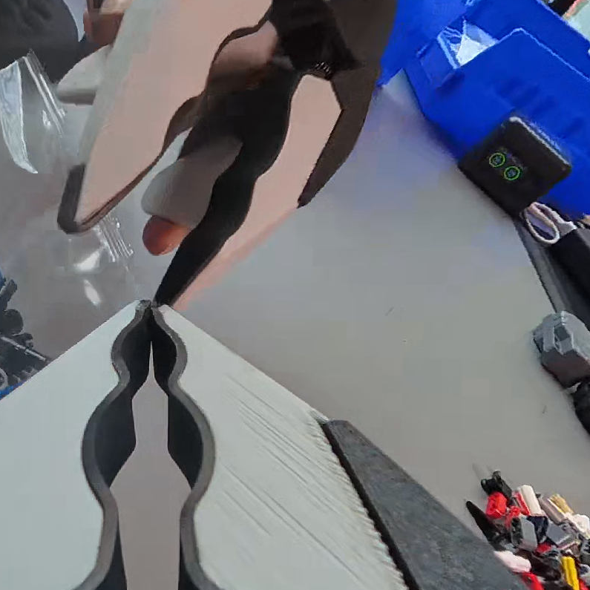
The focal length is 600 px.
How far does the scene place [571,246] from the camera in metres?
0.641

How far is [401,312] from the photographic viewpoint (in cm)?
39.8

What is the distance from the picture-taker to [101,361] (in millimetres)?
105

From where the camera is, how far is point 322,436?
0.095 metres

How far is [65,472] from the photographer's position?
7.8 centimetres

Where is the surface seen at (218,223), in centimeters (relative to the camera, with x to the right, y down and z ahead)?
(-2.5, -1.9, 18.1)

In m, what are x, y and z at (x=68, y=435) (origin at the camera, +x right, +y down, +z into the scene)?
(-0.035, 0.022, 0.085)

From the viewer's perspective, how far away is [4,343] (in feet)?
0.544

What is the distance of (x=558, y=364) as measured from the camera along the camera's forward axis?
0.471 metres

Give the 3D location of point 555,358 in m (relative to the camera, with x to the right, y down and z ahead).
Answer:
(0.172, 0.052, 0.470)

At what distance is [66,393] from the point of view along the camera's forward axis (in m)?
0.095

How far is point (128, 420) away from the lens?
10.7 centimetres
